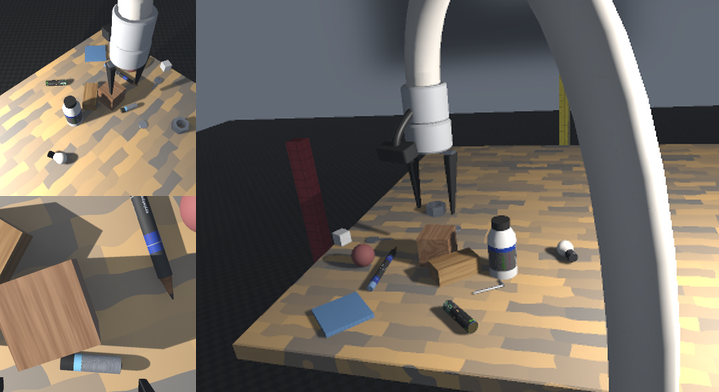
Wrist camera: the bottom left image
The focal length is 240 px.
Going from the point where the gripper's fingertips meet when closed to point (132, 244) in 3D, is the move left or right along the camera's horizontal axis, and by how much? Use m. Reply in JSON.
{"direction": "right", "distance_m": 0.042}

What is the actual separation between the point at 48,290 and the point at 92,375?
0.340 ft

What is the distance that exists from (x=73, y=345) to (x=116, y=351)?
7.0 centimetres

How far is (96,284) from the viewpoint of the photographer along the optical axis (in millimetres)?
197

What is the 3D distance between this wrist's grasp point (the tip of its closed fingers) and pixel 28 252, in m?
0.113

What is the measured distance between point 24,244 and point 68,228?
0.123 feet

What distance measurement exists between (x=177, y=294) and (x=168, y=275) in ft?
0.079

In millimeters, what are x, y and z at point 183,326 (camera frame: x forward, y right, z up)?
(205, 72, -28)

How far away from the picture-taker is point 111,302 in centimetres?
20.0

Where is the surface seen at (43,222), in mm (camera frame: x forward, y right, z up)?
(188, -44, 57)

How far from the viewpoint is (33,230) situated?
0.189 meters

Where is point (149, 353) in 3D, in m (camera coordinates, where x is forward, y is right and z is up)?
(0.208, 0.045, -0.052)

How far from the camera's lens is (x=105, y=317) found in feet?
0.663

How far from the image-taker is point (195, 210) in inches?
6.27

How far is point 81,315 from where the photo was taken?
0.144 metres

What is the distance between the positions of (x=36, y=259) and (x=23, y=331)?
0.230 feet

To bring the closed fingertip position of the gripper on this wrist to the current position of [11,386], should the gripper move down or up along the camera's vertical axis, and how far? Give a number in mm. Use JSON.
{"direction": "down", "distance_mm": 35}

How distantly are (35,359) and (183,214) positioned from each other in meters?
0.141

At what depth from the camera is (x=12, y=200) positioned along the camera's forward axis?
7.29 inches

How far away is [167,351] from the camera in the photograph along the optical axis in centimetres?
20.8

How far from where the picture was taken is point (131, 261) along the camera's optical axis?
0.641 ft
